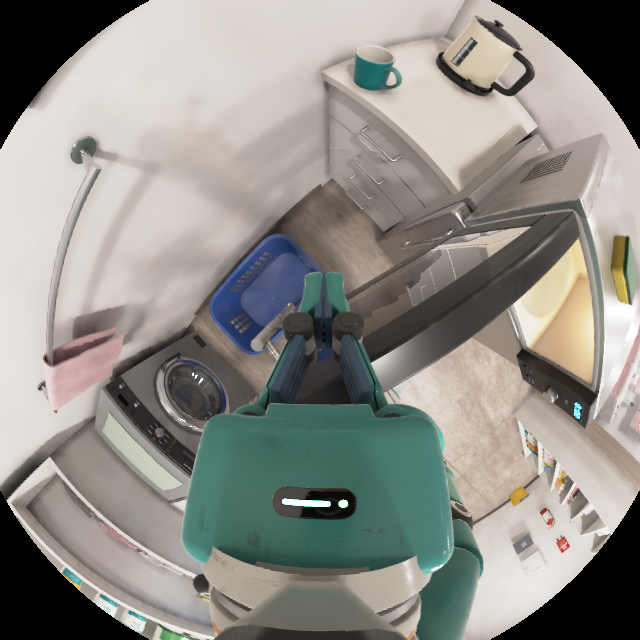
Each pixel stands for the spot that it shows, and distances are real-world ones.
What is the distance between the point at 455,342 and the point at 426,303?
39 mm

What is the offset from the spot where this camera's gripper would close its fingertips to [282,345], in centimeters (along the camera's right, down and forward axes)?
(-23.9, 17.3, 121.7)

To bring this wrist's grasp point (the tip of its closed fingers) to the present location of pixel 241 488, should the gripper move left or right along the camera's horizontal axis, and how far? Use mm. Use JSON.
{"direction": "left", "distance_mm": 22}

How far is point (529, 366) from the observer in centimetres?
35.9

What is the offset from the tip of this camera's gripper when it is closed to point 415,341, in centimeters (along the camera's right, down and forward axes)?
(5.7, 2.6, -0.8)

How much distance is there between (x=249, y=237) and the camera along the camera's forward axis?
3.305ft

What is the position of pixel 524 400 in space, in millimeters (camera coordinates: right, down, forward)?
(2069, 815, 1409)

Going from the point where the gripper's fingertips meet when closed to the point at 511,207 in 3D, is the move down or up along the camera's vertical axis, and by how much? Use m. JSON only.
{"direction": "up", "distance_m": 0.158}

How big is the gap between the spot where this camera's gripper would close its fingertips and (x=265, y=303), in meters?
1.201

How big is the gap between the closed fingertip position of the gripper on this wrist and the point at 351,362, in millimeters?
58

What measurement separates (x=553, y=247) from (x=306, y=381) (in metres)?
0.244

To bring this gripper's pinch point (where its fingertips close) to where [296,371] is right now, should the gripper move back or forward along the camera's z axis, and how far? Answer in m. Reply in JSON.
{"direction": "back", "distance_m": 0.044}

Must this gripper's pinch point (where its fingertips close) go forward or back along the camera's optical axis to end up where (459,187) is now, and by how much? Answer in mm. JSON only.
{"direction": "forward", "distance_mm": 195}

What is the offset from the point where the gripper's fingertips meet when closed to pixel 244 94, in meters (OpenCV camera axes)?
(-0.151, -0.429, 0.108)

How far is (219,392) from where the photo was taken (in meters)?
1.110

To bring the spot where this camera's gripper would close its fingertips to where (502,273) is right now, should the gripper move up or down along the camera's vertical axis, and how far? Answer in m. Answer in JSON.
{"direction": "up", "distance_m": 0.020}

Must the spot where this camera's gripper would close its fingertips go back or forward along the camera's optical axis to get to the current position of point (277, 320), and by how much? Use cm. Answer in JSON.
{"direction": "forward", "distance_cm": 11.2}

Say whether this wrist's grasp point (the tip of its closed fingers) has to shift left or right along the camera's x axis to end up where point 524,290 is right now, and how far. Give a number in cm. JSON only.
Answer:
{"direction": "right", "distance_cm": 15.4}

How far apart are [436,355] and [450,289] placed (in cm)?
5.5

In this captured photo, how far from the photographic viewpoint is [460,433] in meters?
1.511
